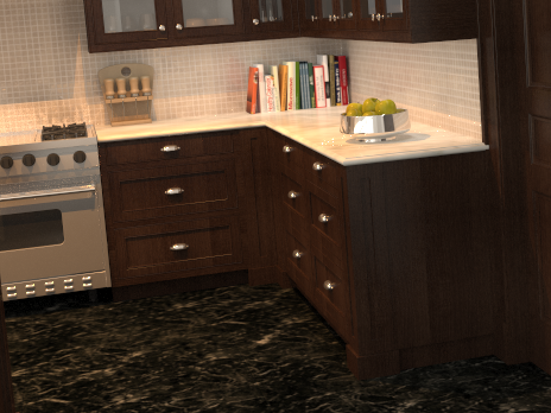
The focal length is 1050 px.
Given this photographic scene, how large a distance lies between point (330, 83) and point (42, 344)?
225 centimetres

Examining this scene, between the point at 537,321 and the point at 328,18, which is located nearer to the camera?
the point at 537,321

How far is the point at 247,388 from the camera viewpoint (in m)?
4.33

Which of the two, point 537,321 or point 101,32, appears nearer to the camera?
point 537,321

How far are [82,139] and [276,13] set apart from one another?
4.37 ft

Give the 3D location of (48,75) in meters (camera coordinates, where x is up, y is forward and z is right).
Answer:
(0.75, 6.10, -1.29)

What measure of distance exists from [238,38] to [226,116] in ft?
1.54

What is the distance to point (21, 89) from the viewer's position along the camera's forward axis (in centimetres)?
609

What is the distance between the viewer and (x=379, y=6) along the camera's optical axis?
450 cm

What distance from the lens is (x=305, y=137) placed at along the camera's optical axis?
4901 mm

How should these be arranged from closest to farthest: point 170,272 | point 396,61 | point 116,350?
point 116,350
point 396,61
point 170,272

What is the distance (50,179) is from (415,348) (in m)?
2.25

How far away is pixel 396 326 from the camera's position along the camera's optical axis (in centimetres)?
431

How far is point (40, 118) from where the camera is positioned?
613 cm

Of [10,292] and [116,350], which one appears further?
[10,292]

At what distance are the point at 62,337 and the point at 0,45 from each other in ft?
5.86

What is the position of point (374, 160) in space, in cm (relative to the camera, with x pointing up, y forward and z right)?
(18, 415, 39)

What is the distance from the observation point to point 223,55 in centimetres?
627

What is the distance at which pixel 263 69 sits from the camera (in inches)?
242

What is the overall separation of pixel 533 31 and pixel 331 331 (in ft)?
5.85

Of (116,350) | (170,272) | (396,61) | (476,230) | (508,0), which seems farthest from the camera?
(170,272)

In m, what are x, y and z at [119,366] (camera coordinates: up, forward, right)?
(-0.70, 4.77, -0.68)

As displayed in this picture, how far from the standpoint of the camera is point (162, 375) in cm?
459
